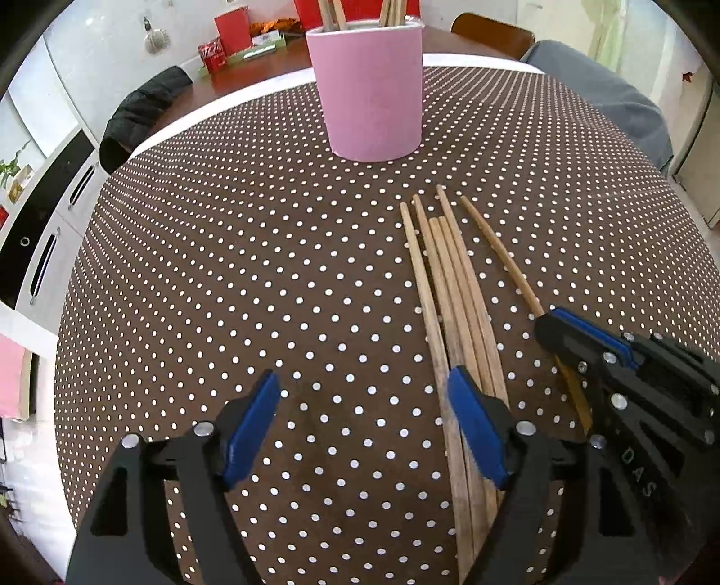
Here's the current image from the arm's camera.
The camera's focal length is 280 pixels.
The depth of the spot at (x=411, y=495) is 0.11 metres.
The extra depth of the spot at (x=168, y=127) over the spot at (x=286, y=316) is 0.18 metres.
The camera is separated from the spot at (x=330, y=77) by 0.15 metres.
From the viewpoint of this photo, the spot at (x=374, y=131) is 0.18 metres away.
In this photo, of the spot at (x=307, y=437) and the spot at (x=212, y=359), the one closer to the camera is the spot at (x=307, y=437).
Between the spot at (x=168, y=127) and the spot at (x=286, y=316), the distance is 0.49 metres.
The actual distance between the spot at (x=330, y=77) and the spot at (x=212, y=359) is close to 0.20 metres.
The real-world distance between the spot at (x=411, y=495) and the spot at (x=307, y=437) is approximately 0.06 metres.
